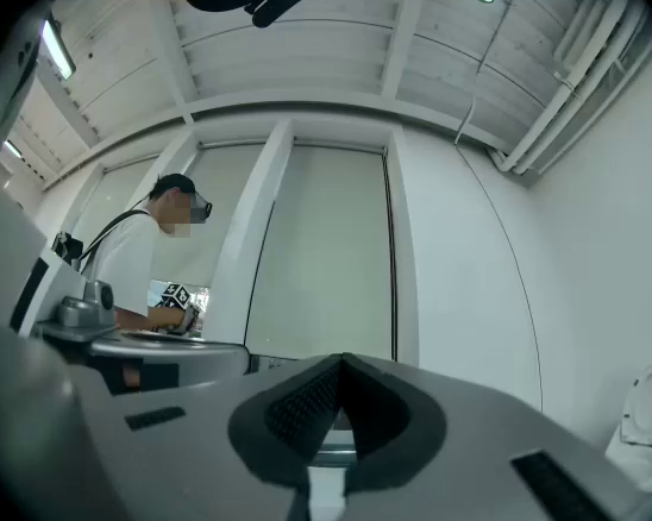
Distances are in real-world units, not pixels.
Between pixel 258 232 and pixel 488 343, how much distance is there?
1.201 metres

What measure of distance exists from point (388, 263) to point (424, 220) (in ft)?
0.942

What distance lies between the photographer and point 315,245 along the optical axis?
3.110 feet

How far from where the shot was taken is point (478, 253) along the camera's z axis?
73.1 cm

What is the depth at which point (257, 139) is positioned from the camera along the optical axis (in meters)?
1.241

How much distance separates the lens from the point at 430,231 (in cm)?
77.0

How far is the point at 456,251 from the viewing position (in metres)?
0.731

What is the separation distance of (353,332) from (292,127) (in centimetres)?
142.0

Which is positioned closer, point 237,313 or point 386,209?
point 237,313

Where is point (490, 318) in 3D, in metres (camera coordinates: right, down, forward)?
(0.747, 0.260, 0.603)

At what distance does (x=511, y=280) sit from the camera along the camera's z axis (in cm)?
67.5

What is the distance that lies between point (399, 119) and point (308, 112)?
28.23 inches

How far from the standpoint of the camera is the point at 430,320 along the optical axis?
60.9cm

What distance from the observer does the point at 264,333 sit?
776mm

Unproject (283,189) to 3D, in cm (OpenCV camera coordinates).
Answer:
(-26.9, -44.5, 109.2)

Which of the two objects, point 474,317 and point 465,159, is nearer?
point 474,317

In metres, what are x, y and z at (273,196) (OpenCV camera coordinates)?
(-0.316, -0.376, 1.028)

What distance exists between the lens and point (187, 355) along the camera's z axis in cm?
8.1

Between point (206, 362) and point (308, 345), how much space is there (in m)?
0.744

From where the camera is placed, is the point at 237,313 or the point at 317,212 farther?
the point at 317,212

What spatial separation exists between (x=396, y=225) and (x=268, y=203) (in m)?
0.726
